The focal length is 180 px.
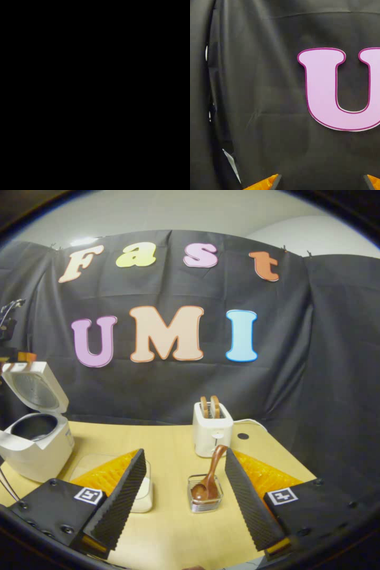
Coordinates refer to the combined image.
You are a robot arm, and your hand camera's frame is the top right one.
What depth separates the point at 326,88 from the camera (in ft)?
1.633

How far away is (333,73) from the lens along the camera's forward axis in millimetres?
485

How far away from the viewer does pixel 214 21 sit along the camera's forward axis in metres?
0.491

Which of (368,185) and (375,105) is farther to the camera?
(375,105)

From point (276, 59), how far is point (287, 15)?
167 millimetres

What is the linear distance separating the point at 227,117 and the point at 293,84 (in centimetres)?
23.3

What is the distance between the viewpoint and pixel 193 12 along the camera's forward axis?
427 mm

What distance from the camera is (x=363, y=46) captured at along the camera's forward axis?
0.444 m

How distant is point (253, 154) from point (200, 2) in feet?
1.870

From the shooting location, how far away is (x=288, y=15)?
1.680 feet

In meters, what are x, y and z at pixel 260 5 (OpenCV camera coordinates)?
(-0.098, -0.341, 0.531)

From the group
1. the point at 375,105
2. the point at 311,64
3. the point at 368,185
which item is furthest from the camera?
the point at 311,64

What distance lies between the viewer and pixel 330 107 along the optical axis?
1.633ft

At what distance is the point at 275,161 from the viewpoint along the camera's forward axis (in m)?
0.540

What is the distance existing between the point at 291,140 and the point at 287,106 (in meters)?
0.118

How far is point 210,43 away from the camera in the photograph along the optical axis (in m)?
0.502

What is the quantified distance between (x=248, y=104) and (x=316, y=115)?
205 millimetres

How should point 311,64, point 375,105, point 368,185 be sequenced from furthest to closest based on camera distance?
point 311,64 → point 375,105 → point 368,185

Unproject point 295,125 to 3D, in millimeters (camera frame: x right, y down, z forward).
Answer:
(29, 105, 527)

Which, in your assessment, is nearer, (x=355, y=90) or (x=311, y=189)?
(x=355, y=90)

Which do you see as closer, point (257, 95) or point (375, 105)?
point (375, 105)

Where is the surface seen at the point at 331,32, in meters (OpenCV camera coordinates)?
(0.128, -0.210, 0.475)

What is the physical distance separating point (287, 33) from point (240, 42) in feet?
0.482
